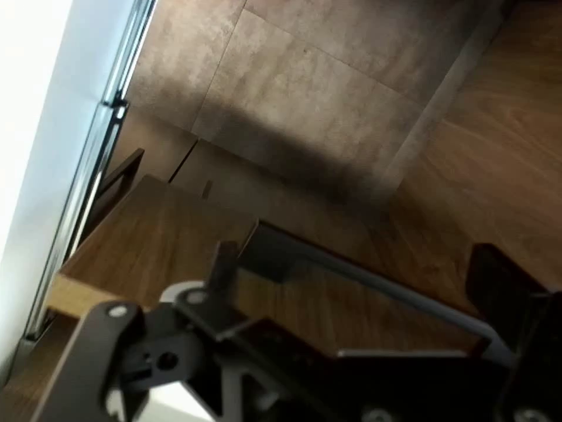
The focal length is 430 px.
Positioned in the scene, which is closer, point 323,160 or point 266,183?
point 266,183

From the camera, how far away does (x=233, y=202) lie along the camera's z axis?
27.06 inches

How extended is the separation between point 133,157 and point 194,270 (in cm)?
44.9

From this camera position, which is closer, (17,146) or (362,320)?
(17,146)

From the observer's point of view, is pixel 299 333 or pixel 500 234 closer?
pixel 299 333

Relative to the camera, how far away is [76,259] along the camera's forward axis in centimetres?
20.9

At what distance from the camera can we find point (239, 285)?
0.853 feet

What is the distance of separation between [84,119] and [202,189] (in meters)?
0.43

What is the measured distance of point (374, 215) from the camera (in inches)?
40.69

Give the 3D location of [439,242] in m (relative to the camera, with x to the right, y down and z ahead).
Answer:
(0.257, 0.051, 0.703)

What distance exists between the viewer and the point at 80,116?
23.9cm

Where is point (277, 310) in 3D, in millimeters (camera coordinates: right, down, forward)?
(-2, 59, 254)

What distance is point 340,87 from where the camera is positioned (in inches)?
37.89

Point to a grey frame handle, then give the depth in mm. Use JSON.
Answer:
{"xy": [399, 289], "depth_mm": 288}

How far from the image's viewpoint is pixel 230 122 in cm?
98.6

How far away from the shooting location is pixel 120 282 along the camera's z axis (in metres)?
0.21

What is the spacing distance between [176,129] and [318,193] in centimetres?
35.2

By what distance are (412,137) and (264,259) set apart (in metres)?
0.82
